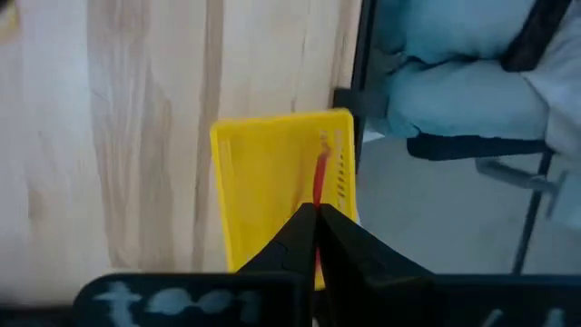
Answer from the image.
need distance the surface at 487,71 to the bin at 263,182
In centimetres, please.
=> 54.4
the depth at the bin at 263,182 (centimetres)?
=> 28.9
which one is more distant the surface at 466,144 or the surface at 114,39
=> surface at 466,144
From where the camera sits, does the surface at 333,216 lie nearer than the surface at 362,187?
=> yes
